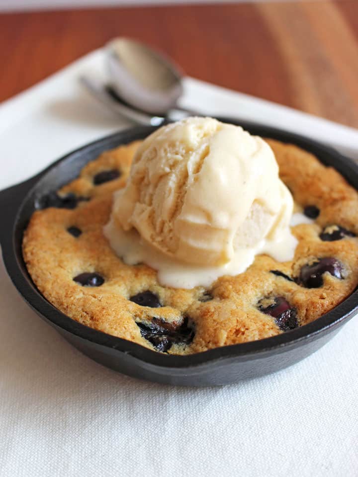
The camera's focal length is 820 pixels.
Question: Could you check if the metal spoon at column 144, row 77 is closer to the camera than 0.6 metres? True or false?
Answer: True.

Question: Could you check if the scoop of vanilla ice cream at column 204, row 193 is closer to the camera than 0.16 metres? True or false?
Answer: False.

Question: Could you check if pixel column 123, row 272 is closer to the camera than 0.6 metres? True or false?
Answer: True.

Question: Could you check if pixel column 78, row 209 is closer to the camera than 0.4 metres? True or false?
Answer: True.

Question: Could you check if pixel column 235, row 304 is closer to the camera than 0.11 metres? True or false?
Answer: False.

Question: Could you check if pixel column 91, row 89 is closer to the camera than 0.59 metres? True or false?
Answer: True.

